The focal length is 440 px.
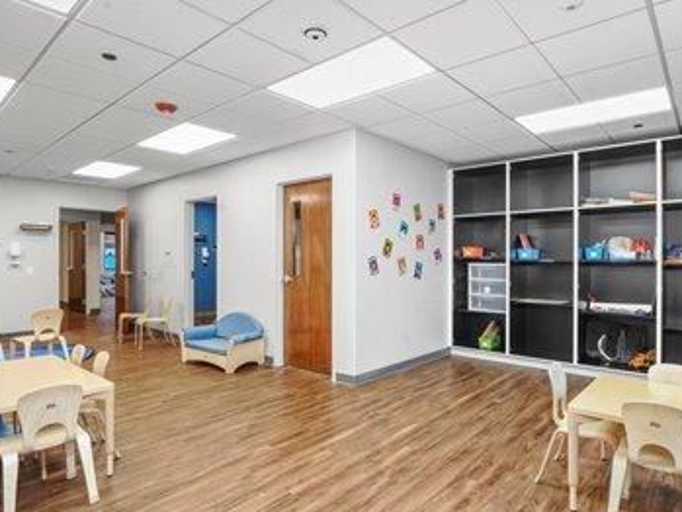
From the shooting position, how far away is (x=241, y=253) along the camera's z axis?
246 inches

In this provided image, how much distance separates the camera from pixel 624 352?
4871mm

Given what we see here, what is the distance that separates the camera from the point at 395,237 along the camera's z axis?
5.32 meters

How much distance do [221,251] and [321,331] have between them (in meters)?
2.21

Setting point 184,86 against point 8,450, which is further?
point 184,86

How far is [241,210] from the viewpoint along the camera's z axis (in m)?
6.27

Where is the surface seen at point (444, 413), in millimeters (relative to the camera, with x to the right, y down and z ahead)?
(968, 1439, 3895)

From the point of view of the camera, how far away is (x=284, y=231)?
573 centimetres

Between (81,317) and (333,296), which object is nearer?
(333,296)

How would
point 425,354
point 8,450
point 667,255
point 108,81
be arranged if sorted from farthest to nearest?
point 425,354
point 667,255
point 108,81
point 8,450

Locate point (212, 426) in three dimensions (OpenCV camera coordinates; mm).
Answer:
(-1036, 1427, 3760)

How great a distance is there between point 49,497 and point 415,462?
7.32ft

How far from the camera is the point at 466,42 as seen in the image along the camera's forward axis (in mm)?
2853

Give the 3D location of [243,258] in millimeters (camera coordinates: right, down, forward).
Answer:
(-1280, 53, 6206)

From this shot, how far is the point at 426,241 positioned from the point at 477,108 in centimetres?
215

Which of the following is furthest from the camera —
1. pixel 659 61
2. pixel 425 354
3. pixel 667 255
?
pixel 425 354

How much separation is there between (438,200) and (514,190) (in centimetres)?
105

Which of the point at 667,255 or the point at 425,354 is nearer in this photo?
the point at 667,255

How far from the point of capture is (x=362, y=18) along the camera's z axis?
104 inches

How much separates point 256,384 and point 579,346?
3860 mm

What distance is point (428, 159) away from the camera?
589 centimetres

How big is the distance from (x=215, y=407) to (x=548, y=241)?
445 cm

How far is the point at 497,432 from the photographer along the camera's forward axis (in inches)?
135
